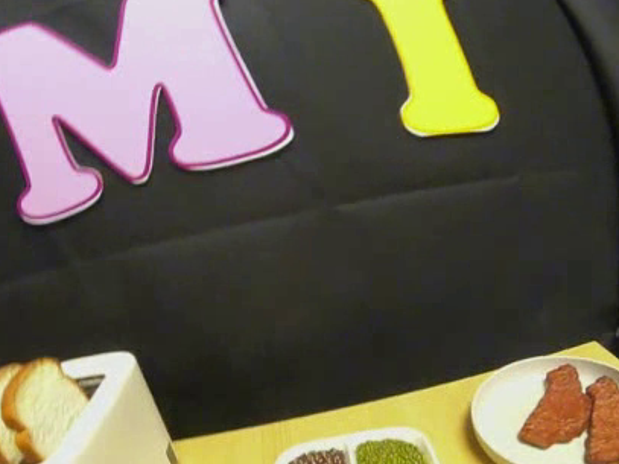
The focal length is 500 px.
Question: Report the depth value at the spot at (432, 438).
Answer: approx. 474 millimeters

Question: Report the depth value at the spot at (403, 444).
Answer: approx. 454 millimeters

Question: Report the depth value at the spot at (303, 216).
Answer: approx. 631 millimeters

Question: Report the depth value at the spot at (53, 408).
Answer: approx. 325 millimeters

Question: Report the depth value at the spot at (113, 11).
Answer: approx. 553 millimeters

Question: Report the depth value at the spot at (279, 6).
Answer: approx. 604 millimeters

